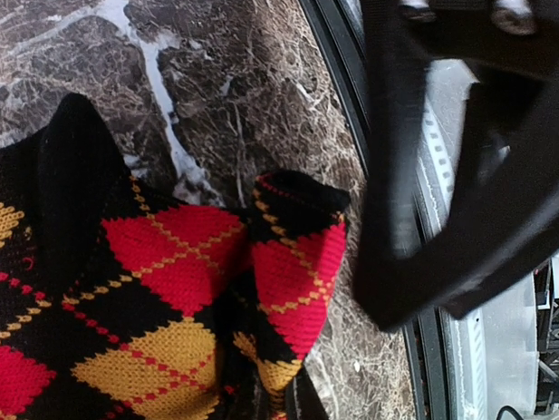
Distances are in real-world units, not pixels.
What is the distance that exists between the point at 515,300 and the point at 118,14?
50.0 centimetres

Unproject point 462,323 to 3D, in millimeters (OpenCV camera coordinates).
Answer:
(140, 86, 199)

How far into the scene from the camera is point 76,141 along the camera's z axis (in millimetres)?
66

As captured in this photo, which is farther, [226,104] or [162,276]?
[226,104]

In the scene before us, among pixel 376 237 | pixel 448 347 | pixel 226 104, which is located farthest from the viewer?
pixel 448 347

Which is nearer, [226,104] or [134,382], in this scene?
[134,382]

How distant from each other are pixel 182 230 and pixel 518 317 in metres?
0.48

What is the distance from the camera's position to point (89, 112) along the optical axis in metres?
0.07

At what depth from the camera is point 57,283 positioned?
60 mm

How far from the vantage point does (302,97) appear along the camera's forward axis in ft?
0.47

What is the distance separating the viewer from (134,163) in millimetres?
89

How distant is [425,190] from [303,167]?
108 mm

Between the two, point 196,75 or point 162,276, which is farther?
point 196,75

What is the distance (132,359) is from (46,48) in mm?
101

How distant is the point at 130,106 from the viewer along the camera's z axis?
0.09m

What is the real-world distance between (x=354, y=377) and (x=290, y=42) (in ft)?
0.55

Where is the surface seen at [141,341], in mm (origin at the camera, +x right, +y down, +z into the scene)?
(-33, 32, 66)

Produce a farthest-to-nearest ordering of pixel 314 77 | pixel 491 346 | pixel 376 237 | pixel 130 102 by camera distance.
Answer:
pixel 491 346 → pixel 314 77 → pixel 130 102 → pixel 376 237

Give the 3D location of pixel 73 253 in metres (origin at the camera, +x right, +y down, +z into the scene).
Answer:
(-0.049, 0.010, 0.062)

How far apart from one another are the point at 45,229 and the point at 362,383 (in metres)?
0.14

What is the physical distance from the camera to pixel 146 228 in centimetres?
7.6

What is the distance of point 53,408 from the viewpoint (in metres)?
0.05

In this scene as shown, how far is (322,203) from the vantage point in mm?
80
